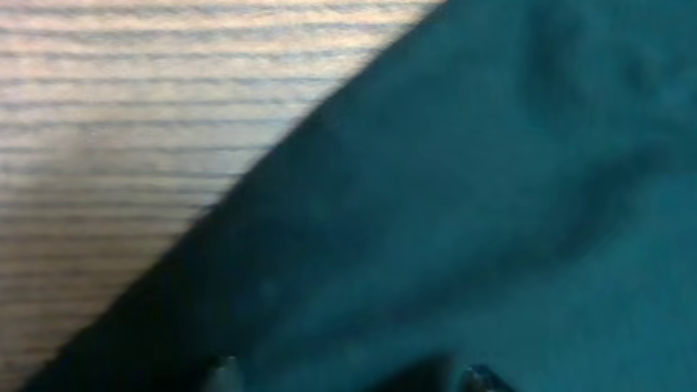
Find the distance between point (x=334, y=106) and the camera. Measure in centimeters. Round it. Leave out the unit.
12
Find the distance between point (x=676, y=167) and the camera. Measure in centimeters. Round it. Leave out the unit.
14
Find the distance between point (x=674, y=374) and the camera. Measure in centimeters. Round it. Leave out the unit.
13
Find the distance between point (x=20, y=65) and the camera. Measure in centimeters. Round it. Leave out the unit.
11
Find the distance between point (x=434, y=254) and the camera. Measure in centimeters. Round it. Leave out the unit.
12
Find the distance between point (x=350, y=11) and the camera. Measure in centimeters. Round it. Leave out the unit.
13
